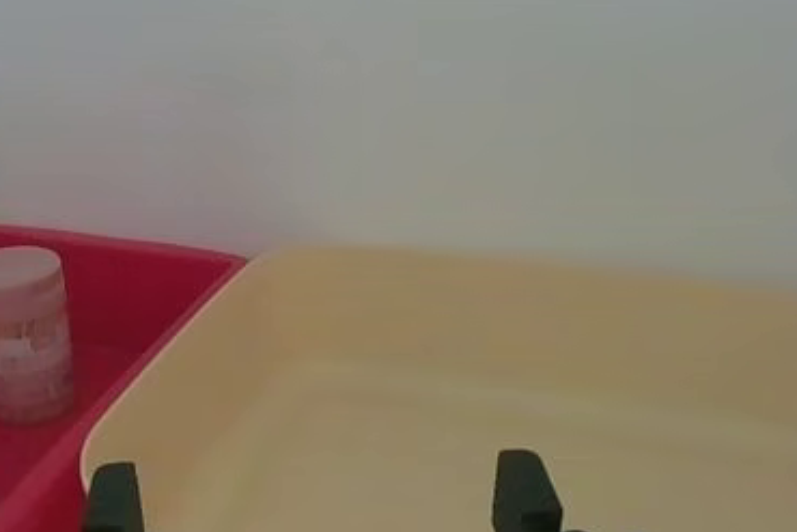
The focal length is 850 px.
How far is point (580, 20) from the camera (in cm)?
38.5
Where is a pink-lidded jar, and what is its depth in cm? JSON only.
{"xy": [9, 285], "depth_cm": 40.2}
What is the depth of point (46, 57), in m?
0.465
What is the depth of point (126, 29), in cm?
44.6
